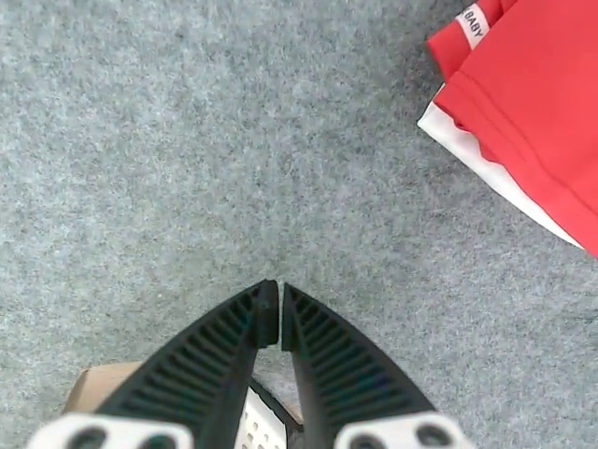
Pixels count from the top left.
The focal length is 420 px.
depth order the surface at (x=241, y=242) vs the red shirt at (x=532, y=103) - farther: surface at (x=241, y=242)
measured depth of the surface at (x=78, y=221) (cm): 23.0
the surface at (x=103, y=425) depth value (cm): 7.2
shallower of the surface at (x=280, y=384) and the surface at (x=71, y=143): surface at (x=71, y=143)
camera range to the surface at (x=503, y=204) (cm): 24.0
